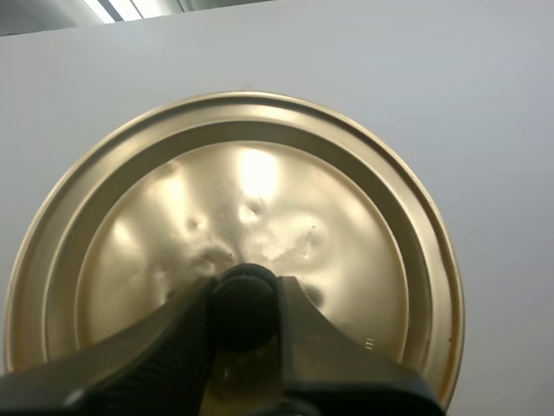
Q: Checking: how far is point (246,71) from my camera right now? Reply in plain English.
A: 33.2 cm or so.
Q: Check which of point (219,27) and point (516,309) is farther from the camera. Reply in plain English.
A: It's point (219,27).
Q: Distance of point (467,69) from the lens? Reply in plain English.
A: Looks like 31.1 cm.
